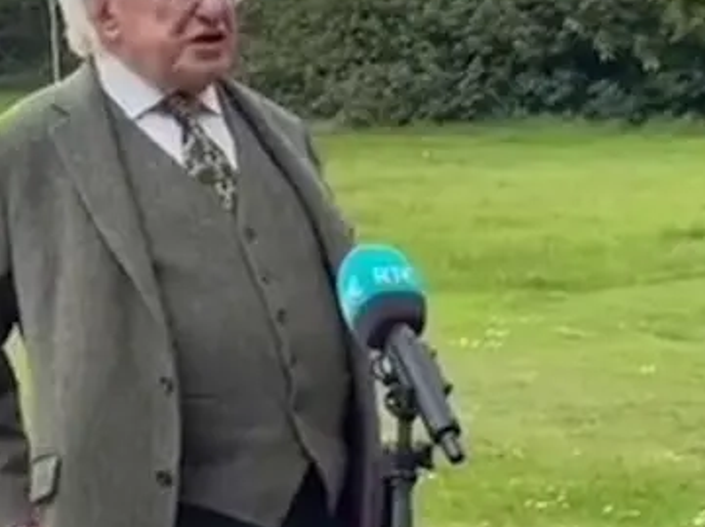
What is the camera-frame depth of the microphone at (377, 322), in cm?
412.5
